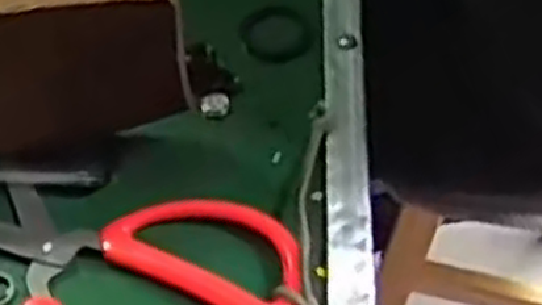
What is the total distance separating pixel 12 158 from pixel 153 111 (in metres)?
0.068

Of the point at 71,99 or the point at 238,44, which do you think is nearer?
the point at 71,99

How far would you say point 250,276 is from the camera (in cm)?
40.7

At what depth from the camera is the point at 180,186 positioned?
1.470 ft

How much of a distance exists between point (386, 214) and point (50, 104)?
1.549 feet

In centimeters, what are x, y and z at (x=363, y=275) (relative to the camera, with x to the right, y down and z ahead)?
(3.6, 4.9, 41.1)

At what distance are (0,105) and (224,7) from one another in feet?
0.427

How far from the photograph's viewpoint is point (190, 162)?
0.452 meters

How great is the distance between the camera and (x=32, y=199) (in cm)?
42.4

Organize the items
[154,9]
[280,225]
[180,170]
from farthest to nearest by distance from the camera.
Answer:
[180,170] → [280,225] → [154,9]

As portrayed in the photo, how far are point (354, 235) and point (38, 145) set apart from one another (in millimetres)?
141

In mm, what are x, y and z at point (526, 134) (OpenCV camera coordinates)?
(124, -8, 519)

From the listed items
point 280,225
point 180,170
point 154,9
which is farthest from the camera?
point 180,170

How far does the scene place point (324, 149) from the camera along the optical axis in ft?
1.448

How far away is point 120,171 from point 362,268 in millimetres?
116

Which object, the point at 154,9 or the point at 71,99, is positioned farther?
the point at 71,99

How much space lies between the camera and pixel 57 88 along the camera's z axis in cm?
40.8

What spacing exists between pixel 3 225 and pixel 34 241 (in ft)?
0.056

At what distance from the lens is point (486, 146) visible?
567 millimetres

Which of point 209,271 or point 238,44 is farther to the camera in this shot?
point 238,44

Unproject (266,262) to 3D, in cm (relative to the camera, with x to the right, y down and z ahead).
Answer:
(-0.2, 4.4, 40.9)

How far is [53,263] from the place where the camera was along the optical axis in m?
0.406

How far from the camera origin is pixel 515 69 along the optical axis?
0.450 m
